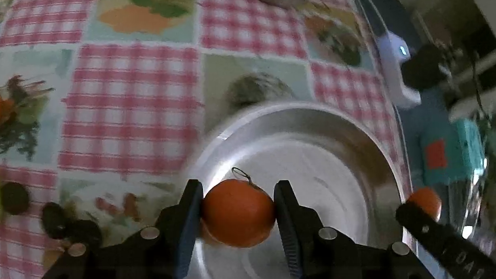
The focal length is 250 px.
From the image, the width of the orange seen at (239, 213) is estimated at 3.5 cm.
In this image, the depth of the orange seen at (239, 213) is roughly 10.2 cm.
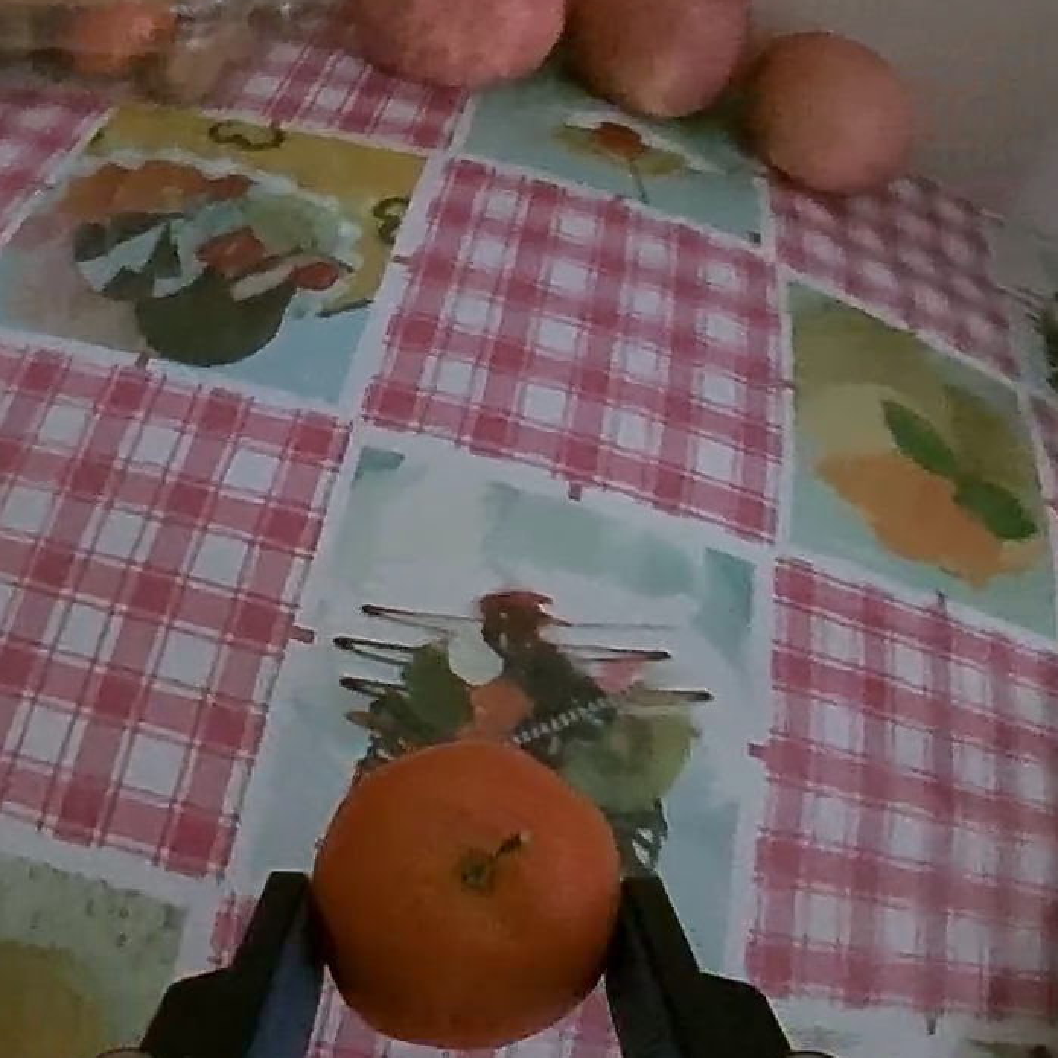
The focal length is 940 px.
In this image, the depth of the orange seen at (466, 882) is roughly 10.3 cm.
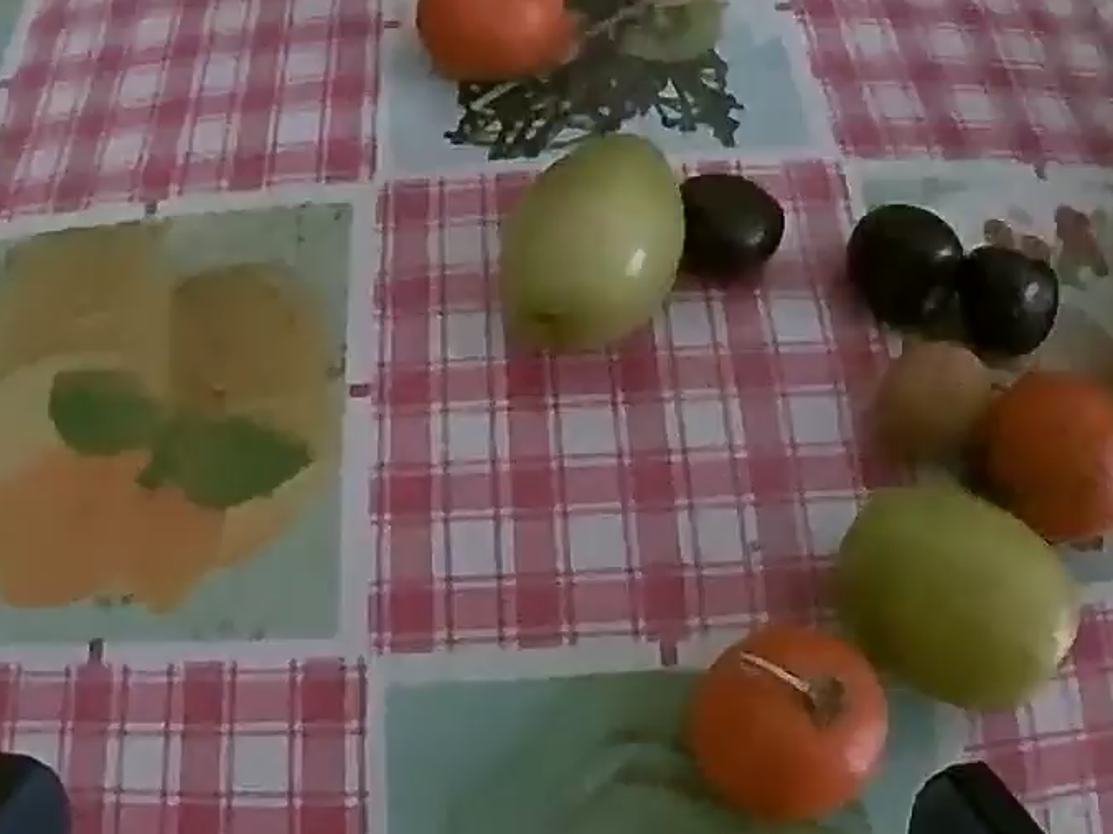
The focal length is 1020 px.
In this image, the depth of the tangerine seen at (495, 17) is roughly 24.5 cm.
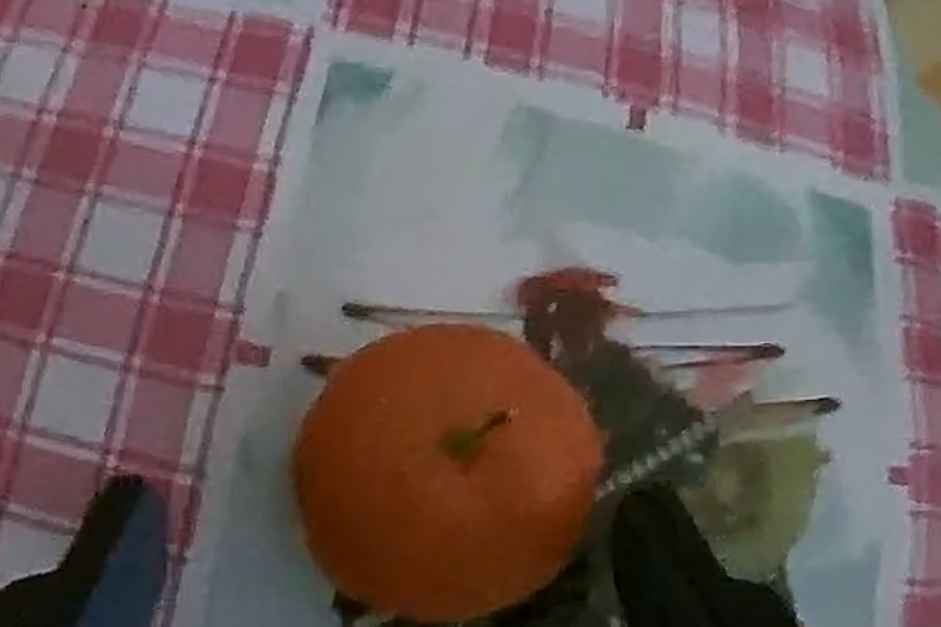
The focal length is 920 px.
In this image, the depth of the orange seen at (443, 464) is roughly 10.4 cm.
